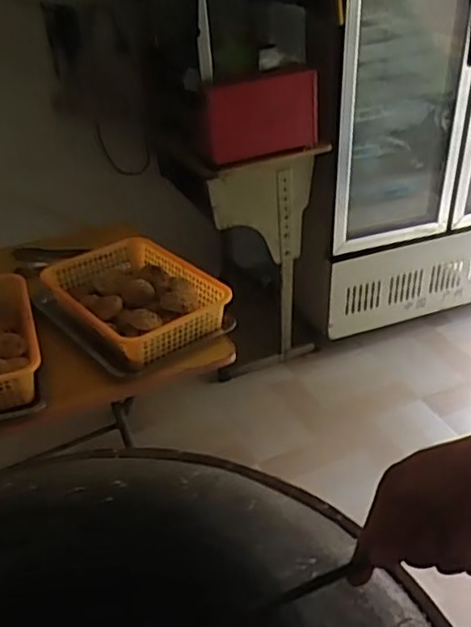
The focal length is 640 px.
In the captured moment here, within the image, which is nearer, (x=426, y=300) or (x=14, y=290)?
(x=14, y=290)

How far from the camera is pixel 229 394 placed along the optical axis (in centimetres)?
236.7

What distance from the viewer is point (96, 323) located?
1316 millimetres

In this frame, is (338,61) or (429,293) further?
(429,293)

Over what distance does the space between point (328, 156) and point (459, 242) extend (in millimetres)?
732

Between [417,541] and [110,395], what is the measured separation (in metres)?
0.93

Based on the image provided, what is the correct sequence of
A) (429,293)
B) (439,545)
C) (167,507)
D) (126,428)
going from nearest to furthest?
(439,545) → (167,507) → (126,428) → (429,293)

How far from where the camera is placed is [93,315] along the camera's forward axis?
1.33 meters

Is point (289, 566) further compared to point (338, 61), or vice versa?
point (338, 61)

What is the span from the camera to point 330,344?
256.0 centimetres

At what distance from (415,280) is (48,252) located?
1.44 meters

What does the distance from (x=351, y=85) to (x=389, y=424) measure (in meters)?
1.15

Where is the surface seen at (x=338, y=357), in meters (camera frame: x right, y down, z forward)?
(0.413, 0.177, 2.545)

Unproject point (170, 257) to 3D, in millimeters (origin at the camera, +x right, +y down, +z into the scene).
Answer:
(-154, -130, 1525)

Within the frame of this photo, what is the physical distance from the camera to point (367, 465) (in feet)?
6.96

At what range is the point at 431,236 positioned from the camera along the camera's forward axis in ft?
7.98

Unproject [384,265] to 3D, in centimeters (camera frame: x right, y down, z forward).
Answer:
(55.8, -17.6, 237.7)

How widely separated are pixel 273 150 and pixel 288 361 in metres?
0.88

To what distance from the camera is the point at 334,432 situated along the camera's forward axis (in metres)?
2.24

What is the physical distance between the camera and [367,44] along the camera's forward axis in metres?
2.65

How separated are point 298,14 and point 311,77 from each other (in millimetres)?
280

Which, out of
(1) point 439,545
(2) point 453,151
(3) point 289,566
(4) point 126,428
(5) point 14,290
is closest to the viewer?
(1) point 439,545

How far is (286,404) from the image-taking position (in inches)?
92.09
